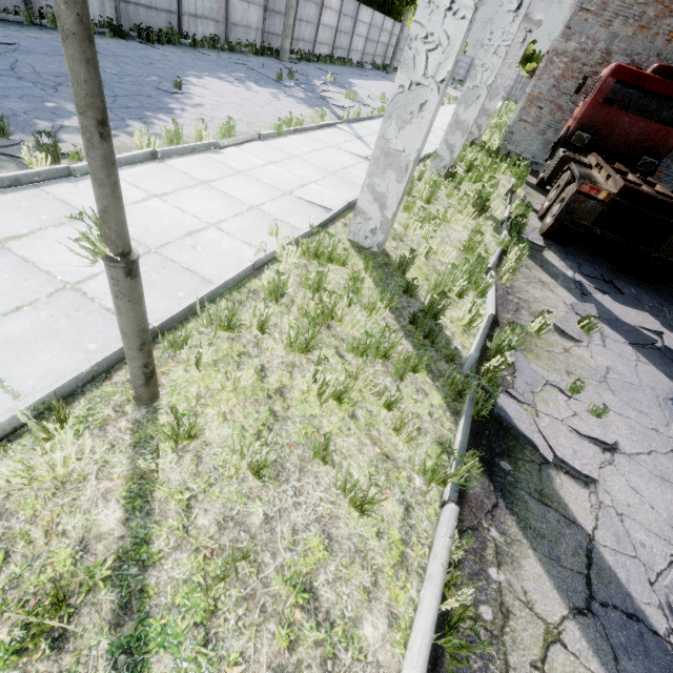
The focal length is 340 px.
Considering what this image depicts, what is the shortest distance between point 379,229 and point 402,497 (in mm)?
3932

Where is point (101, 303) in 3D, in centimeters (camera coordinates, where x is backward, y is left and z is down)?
(-324, 226, -32)

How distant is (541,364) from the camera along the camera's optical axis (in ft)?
14.5

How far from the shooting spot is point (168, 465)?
2330 millimetres

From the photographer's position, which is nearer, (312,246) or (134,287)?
(134,287)

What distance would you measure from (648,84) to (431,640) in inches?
580

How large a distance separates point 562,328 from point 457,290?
1675 millimetres

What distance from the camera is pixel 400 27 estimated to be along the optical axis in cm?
3238

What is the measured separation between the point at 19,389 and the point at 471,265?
5429 mm

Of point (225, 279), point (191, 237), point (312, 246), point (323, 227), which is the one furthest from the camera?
point (323, 227)

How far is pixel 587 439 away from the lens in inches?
144

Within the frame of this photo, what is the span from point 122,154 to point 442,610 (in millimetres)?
7266

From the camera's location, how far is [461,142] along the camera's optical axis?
9.20 meters

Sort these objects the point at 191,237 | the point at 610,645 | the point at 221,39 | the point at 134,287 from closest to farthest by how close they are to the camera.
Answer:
the point at 134,287 → the point at 610,645 → the point at 191,237 → the point at 221,39

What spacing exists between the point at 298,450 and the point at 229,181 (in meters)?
5.12

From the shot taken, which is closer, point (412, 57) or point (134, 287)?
point (134, 287)

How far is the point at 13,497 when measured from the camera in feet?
6.59

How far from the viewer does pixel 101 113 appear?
135cm

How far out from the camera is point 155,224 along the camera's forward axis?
173 inches

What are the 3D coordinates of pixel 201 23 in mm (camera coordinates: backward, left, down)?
(-15320, 6152, -14243)

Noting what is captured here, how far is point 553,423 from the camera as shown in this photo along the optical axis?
369 centimetres

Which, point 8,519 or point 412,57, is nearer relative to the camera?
point 8,519

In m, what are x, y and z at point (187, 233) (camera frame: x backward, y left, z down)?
(-4.44, 1.96, -1.35)
